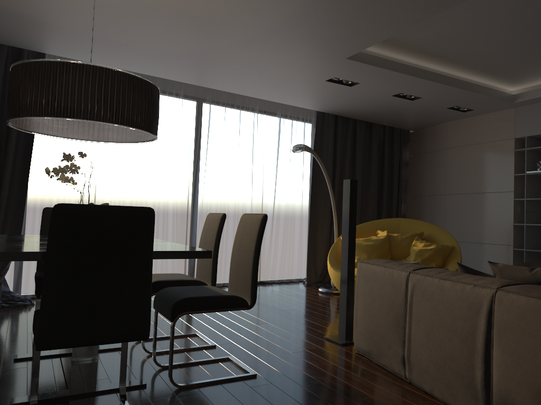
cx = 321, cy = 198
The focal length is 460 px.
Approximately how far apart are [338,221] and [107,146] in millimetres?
3378

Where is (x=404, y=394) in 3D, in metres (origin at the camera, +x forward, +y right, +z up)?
(2.54, 0.45, -1.08)

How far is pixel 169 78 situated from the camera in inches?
210

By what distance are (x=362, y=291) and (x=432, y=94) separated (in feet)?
10.6

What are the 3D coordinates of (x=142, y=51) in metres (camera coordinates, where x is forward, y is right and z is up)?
(4.48, -1.73, 1.41)

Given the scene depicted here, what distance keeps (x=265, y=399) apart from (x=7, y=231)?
147 inches

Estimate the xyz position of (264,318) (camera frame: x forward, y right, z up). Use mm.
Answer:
(4340, -530, -1131)

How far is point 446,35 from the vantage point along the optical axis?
4.30 m

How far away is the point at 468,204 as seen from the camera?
6.62m

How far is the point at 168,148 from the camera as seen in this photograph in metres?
5.81

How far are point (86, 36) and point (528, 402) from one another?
4.33 meters

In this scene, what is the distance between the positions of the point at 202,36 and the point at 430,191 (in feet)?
14.8

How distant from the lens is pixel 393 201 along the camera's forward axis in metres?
7.72

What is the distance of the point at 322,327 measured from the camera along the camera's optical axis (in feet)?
13.3

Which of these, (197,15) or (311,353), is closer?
(311,353)

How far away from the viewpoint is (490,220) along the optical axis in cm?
630

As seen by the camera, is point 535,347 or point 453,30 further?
point 453,30

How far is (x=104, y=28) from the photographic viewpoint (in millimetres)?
3937

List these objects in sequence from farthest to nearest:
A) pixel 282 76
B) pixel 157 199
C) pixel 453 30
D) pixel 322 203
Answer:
pixel 322 203, pixel 157 199, pixel 282 76, pixel 453 30

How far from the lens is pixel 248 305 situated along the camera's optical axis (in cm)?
272

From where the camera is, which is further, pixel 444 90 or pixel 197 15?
pixel 444 90

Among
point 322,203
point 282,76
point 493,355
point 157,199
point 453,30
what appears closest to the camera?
point 493,355

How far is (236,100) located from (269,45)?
7.53ft
